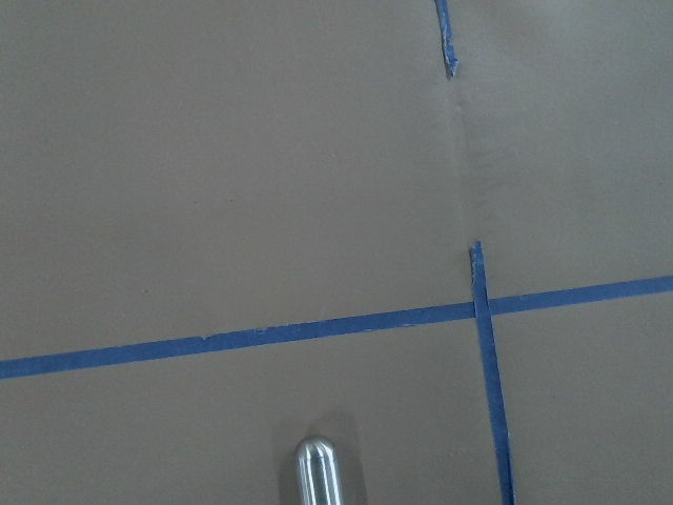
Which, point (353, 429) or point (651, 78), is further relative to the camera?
point (651, 78)

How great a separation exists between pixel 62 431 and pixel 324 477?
0.484 ft

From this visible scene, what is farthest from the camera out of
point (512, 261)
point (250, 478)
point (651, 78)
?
point (651, 78)

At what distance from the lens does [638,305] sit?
31.1 centimetres

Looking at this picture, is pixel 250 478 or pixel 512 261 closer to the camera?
pixel 250 478

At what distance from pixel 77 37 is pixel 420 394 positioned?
0.29 meters

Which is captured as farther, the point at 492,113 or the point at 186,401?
the point at 492,113

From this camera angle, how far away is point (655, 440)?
30.4 cm

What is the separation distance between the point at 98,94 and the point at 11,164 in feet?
0.21

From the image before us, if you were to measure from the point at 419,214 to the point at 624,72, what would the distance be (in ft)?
0.57

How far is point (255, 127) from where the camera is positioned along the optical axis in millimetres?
297

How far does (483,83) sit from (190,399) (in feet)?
0.87

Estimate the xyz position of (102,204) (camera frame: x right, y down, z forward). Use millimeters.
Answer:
(-136, -29, 283)

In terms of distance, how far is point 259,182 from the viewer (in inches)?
11.58

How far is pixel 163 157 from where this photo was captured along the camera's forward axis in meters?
0.29

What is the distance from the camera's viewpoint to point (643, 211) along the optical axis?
0.32 m

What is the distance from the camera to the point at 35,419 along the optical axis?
0.881 feet

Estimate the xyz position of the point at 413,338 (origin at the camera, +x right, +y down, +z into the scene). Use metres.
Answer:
(0.046, 0.050, 0.295)

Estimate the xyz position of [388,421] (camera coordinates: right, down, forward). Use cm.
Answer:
(3.0, 9.8, 28.8)

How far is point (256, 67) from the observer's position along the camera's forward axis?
0.30 metres

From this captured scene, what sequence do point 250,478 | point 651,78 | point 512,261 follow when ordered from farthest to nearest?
point 651,78 → point 512,261 → point 250,478

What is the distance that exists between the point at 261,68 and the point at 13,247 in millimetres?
178

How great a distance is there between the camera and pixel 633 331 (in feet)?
1.01
